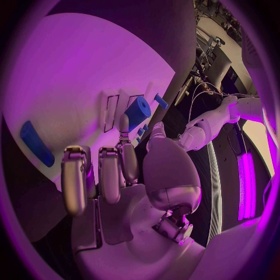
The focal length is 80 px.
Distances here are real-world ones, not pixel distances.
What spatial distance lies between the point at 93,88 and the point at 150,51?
3.96 inches

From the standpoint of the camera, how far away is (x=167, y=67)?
0.560 feet

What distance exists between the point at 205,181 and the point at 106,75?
84.36 inches

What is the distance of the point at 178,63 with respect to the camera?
0.205 metres

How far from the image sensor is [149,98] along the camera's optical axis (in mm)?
194

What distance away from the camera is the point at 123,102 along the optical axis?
109mm

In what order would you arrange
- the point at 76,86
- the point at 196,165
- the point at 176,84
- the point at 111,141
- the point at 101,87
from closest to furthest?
the point at 76,86
the point at 101,87
the point at 111,141
the point at 176,84
the point at 196,165

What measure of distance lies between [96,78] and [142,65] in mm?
78

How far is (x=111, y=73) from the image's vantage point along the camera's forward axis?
78 mm

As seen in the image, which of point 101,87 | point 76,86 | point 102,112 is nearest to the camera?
point 76,86

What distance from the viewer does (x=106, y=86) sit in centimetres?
8.5

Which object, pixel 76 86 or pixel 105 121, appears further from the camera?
pixel 105 121

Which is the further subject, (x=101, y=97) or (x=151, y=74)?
(x=151, y=74)

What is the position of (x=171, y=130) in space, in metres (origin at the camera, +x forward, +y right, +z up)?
(1.507, 0.666, 0.152)

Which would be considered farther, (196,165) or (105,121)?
(196,165)

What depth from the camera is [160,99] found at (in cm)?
20.6

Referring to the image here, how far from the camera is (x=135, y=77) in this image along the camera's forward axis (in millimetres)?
114

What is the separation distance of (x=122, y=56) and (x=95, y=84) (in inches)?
1.63

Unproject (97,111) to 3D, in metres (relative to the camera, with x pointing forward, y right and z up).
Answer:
(0.098, -0.057, 0.031)

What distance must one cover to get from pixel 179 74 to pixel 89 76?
1.296 ft

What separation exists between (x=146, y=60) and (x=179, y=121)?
6.866 feet

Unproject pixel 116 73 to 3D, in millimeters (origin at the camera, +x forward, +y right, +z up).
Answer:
(85, -27, 68)

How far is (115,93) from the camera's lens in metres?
0.092
